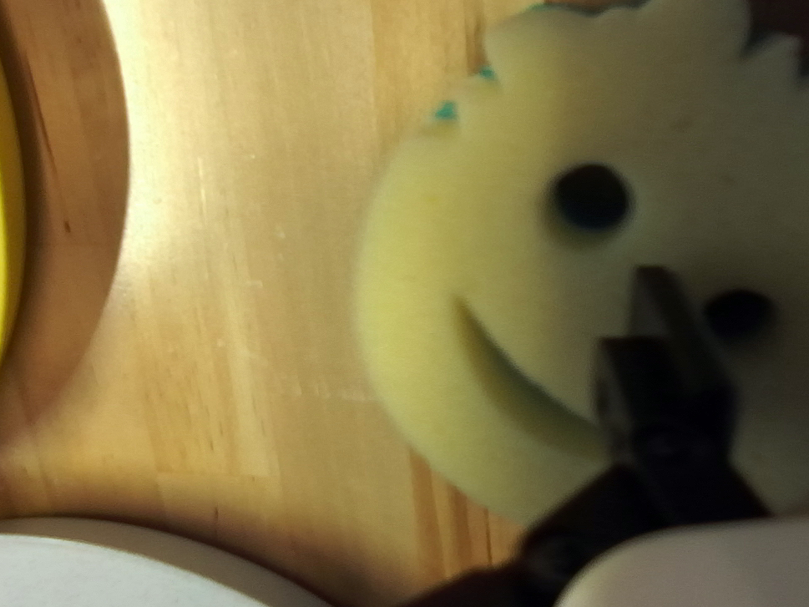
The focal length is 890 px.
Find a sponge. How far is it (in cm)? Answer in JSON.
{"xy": [640, 144], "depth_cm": 14.3}
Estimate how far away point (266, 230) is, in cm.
20.3
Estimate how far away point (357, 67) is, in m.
0.18
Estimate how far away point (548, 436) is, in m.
0.17
